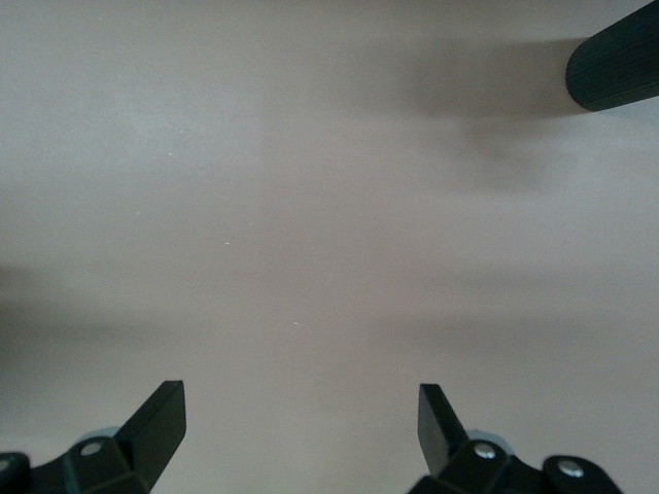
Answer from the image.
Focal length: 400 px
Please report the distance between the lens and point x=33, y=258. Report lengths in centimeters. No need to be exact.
57 cm.

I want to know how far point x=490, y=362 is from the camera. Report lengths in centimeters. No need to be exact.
59 cm.

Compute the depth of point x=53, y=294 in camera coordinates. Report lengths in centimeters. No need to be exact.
58 cm.

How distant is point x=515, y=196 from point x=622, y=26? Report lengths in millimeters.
215 mm.

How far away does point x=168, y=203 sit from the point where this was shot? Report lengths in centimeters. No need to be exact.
55 cm.

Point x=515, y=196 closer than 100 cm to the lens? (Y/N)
Y.

